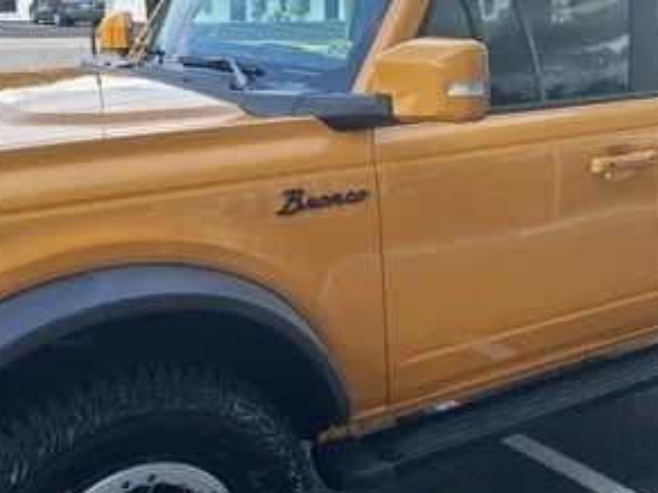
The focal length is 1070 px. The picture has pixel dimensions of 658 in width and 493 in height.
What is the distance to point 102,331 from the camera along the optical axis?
256cm

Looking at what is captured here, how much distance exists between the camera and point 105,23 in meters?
4.64

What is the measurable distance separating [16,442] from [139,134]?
736mm

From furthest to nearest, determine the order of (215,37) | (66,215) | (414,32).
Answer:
(215,37), (414,32), (66,215)

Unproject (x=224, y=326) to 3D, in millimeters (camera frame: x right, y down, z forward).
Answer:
(-250, 195, 2679)

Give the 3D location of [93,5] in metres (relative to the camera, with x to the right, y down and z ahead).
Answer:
(-9.25, -9.58, 43.76)

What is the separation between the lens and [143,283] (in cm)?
249

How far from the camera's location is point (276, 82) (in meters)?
3.14

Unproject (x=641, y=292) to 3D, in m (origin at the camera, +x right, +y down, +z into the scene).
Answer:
(1.07, 0.16, 3.59)

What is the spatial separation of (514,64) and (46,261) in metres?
1.54

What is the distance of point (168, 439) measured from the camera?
259 cm

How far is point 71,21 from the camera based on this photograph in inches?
1758

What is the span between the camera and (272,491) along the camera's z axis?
109 inches

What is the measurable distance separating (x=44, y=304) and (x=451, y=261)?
115 centimetres

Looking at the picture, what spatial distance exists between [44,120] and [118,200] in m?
0.43

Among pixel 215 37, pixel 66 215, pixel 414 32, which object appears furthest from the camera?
pixel 215 37

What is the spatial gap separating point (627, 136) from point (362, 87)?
0.98 metres

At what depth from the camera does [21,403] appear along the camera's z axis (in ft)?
8.19

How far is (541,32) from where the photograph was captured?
3295mm

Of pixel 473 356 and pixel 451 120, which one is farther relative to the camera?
pixel 473 356

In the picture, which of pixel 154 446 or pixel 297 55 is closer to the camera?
pixel 154 446

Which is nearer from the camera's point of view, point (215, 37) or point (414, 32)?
point (414, 32)

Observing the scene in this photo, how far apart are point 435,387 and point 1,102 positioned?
4.83 feet
